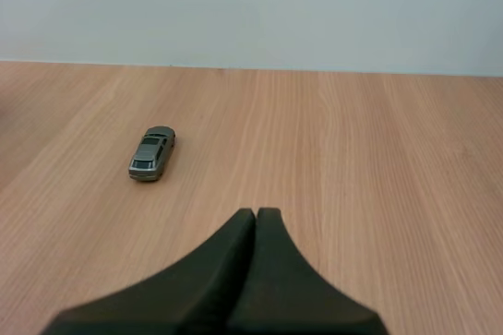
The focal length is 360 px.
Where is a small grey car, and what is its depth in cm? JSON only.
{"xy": [150, 158], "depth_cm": 30.4}
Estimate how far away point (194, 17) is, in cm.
45.0
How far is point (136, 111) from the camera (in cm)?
39.9
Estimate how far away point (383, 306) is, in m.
0.223
